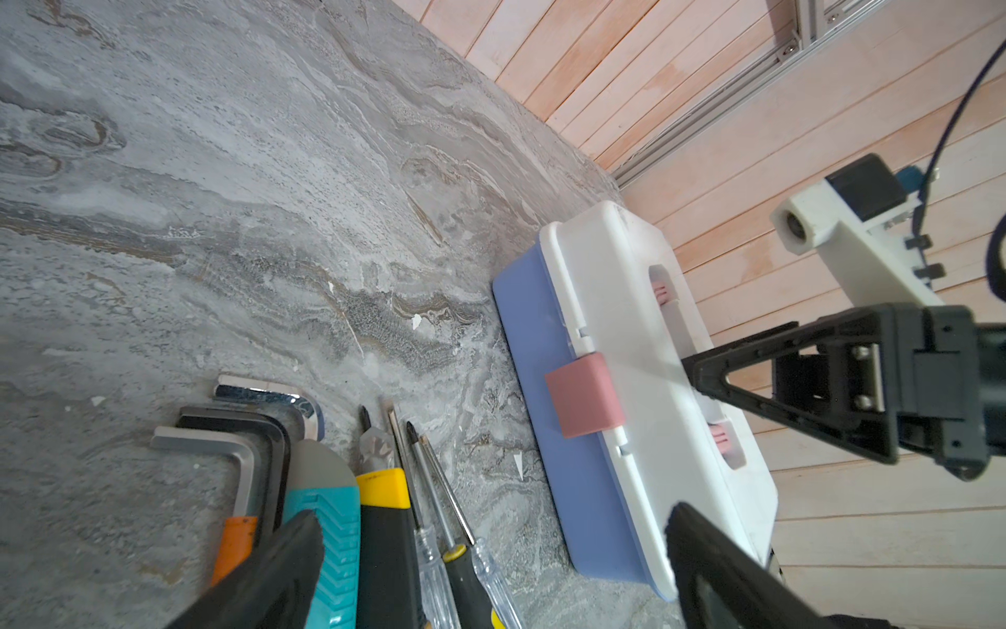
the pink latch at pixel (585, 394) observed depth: 25.7 cm
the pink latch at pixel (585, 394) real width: 4.8 cm
